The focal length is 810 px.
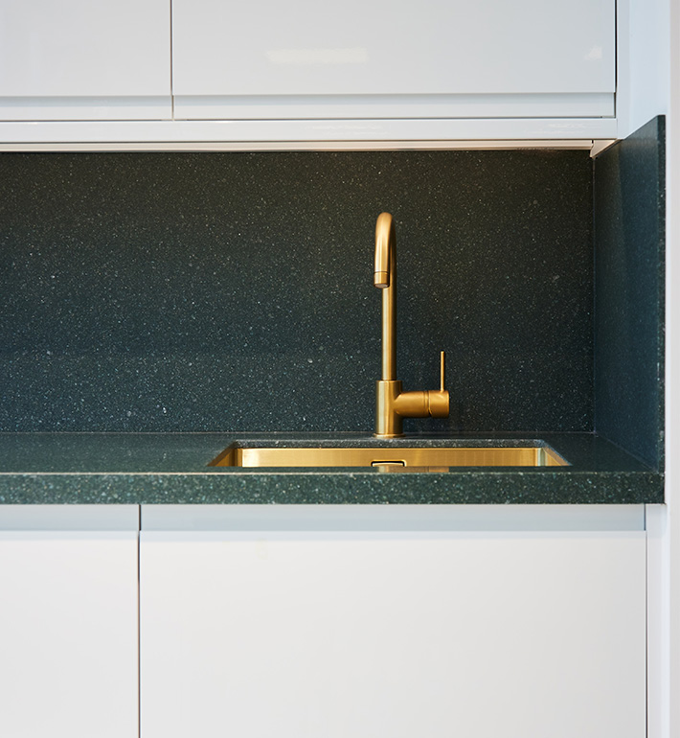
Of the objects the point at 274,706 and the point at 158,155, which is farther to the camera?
the point at 158,155

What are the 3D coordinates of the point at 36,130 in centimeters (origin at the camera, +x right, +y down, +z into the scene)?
(-50, -39, 134)

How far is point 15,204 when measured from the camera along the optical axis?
1.64 metres

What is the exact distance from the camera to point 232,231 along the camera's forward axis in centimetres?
163

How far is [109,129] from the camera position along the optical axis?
1.34 metres

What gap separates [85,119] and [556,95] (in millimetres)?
769

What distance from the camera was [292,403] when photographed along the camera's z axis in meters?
1.64

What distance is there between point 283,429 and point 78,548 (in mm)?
576

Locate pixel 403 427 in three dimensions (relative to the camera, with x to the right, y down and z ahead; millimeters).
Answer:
(127, 118, 1620)

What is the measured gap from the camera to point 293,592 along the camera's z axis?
1.13m

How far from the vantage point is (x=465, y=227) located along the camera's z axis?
1.61 meters

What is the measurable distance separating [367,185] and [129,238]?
490mm

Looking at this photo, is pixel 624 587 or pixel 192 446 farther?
pixel 192 446

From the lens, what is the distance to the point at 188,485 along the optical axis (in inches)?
44.1

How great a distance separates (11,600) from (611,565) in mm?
840

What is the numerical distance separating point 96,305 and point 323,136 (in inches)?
24.4

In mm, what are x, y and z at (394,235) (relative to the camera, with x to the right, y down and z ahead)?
(97, -241, 1461)

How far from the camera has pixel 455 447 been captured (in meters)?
1.53

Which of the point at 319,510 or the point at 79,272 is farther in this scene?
the point at 79,272

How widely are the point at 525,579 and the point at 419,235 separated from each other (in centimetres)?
75

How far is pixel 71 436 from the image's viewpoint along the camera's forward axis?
1.60m
